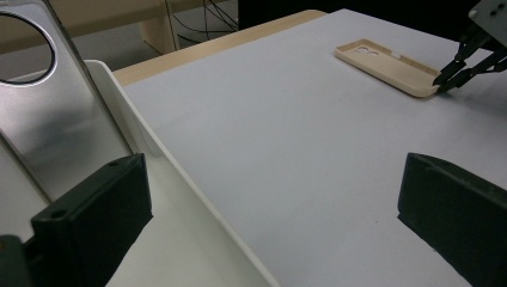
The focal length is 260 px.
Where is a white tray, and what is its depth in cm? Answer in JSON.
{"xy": [178, 173], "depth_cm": 14.7}
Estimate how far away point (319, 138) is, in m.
0.301
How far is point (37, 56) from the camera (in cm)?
205.2
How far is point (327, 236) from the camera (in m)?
0.215
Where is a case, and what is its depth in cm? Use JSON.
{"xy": [389, 66], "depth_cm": 41.8}
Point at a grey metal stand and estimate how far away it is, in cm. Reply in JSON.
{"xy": [54, 120], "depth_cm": 22.0}
